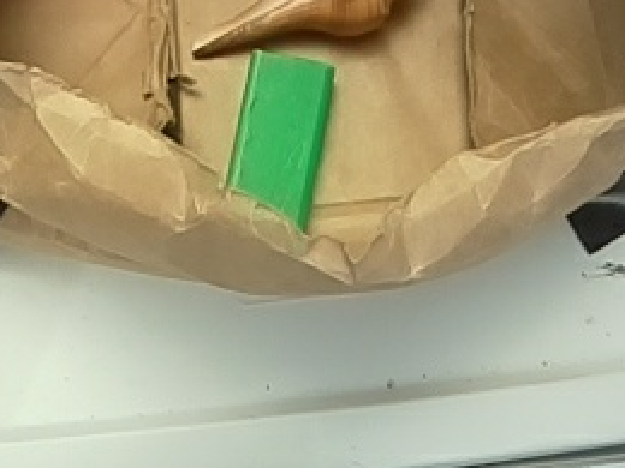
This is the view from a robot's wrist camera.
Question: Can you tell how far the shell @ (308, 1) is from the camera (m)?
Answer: 0.279

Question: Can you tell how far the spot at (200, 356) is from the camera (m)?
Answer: 0.285

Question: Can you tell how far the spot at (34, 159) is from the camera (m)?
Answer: 0.173

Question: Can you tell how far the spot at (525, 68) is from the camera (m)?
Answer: 0.298

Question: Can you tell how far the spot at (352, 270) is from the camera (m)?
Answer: 0.164

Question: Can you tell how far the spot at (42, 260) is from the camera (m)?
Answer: 0.283

